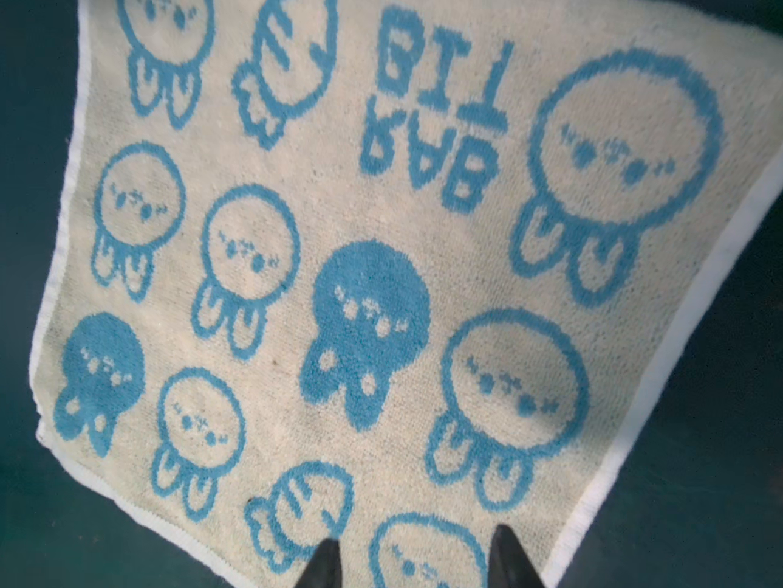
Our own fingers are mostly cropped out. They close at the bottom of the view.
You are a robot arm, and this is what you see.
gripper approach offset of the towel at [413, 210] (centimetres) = 9
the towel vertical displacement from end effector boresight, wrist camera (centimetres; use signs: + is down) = -6
